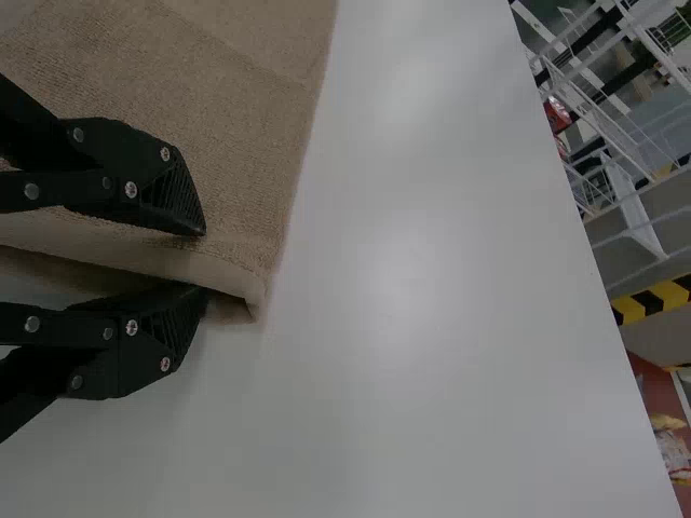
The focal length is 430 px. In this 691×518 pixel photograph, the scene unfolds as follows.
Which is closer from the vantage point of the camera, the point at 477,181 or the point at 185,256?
the point at 185,256

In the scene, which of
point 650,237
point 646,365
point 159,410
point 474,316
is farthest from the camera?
point 646,365

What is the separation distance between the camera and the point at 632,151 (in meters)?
1.770

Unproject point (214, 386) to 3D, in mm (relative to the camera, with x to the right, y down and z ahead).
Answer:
(-62, 60, 193)

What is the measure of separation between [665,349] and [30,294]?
287.8 centimetres

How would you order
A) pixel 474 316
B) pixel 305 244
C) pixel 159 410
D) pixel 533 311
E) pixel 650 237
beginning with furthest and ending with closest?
pixel 650 237 > pixel 533 311 > pixel 474 316 > pixel 305 244 > pixel 159 410

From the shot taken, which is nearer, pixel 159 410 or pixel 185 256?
pixel 159 410

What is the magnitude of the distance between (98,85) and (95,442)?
0.597 ft

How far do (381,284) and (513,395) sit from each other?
0.130 metres

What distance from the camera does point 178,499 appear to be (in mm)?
165

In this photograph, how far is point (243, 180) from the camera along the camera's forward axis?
25.0cm

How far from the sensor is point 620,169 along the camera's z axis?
7.004 feet

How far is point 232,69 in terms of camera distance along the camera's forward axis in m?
0.291

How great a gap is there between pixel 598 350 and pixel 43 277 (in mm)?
446

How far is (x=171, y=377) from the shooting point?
0.606 ft

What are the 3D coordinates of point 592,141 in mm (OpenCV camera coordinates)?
(1446, -687, 2522)

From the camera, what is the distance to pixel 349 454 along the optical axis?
0.215 metres

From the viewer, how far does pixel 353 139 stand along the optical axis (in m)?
0.349

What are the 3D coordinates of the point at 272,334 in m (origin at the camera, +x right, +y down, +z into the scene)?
(-0.041, 0.041, 0.223)

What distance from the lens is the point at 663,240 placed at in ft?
6.678

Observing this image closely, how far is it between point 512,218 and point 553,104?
1453mm

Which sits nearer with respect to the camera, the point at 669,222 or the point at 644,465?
the point at 644,465

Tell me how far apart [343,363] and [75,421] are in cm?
12.9
